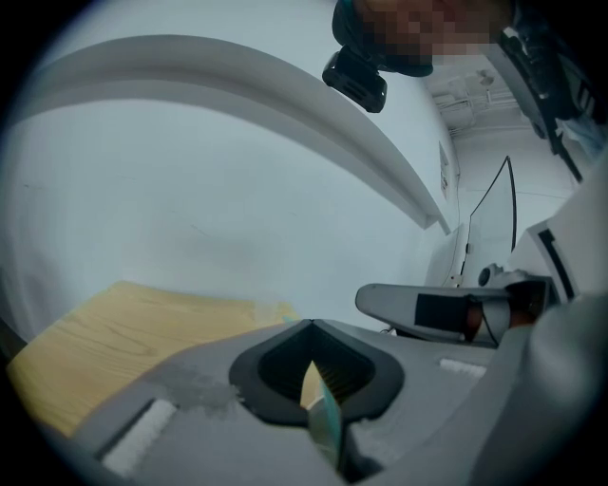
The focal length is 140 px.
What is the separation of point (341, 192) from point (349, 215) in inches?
4.39

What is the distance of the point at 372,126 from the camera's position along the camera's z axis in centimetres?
43.4

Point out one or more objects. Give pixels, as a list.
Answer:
- straw (325, 418)

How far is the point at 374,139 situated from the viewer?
0.499m

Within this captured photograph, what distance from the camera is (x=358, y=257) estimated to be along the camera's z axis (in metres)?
0.688

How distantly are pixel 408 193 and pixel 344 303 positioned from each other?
2.827ft

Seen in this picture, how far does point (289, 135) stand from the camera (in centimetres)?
43.9

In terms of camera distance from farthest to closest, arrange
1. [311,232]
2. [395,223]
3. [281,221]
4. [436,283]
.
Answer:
[436,283] → [395,223] → [311,232] → [281,221]

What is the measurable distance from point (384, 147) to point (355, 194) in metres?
0.259

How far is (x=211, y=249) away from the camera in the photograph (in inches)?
15.30

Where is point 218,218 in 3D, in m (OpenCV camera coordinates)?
(-0.256, -0.076, 0.387)

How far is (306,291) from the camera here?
1.866 feet

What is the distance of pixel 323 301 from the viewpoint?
0.619 metres

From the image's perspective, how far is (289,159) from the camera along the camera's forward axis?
0.457 meters

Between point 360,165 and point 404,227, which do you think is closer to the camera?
point 360,165

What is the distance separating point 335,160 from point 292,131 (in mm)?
213

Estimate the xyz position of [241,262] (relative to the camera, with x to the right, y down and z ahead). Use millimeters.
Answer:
(-203, 59, 438)
